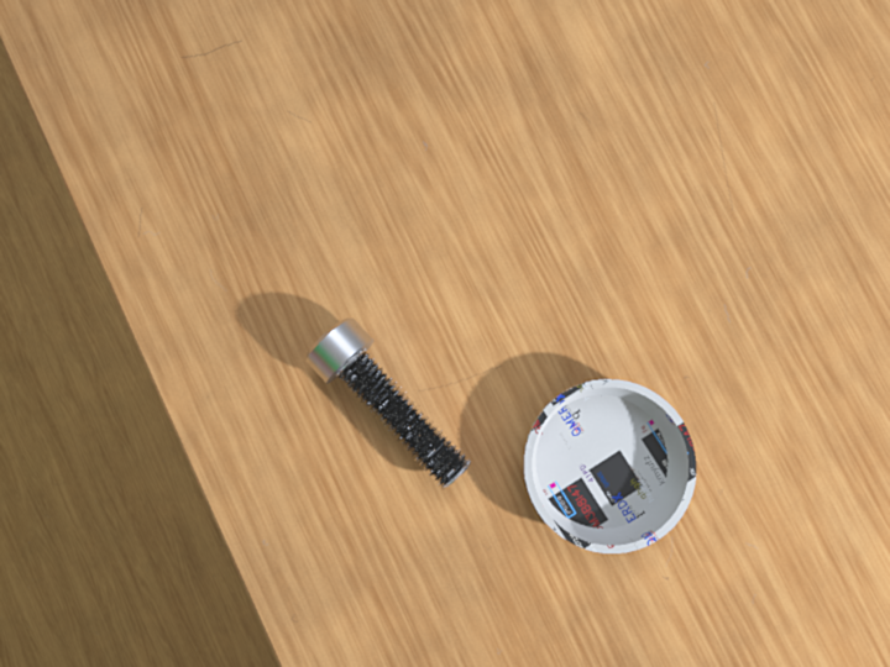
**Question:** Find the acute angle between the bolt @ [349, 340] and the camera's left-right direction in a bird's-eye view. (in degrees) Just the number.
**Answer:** 47

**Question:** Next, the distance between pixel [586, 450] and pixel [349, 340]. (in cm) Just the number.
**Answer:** 13

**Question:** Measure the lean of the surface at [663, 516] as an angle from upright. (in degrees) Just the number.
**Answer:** 11

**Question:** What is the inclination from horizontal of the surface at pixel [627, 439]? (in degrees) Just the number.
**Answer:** 0

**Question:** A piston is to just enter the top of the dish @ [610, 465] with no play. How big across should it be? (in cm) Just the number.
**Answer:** 7

